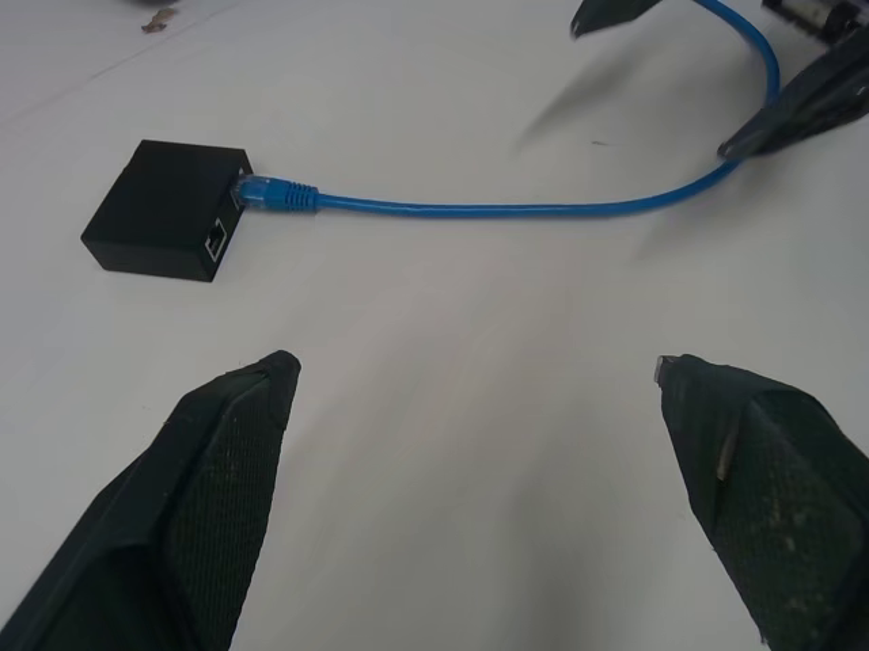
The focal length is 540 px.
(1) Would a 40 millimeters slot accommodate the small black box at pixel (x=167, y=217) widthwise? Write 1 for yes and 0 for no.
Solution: 0
